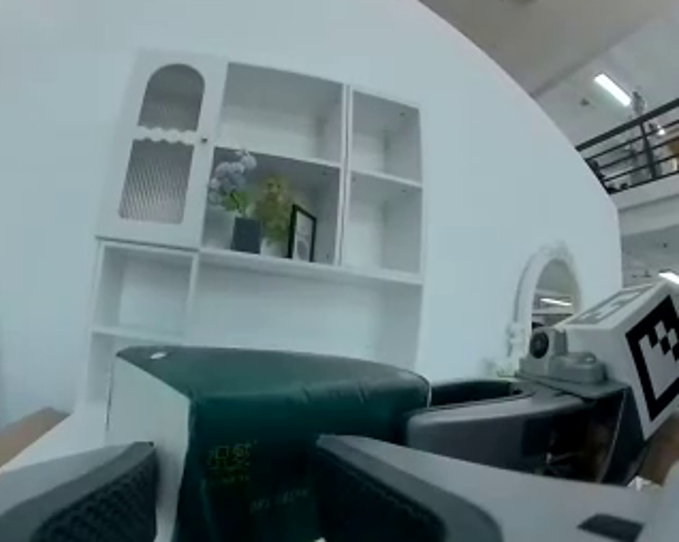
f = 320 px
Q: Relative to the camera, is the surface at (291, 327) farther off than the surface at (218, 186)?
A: yes
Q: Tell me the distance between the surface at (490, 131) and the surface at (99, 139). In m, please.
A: around 1.858 meters
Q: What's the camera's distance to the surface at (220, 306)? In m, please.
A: around 1.062 meters
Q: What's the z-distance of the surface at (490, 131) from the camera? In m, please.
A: around 1.697 meters
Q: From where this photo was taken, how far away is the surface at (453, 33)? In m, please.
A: around 1.760 meters
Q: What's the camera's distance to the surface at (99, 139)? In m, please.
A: around 0.952 meters
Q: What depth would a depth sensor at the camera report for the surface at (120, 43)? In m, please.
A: around 1.018 meters
